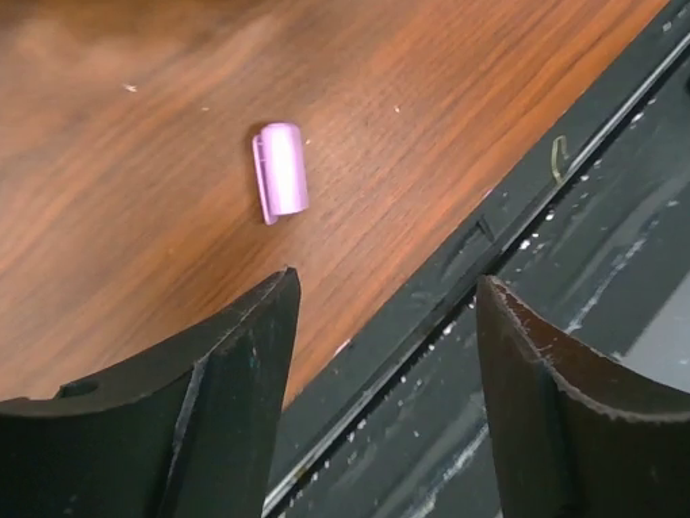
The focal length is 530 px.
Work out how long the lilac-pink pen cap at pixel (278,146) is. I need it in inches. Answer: 1.6 inches end to end.
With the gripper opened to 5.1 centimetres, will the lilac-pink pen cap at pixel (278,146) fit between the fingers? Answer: yes
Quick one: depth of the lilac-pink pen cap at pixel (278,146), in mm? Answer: Around 229 millimetres.
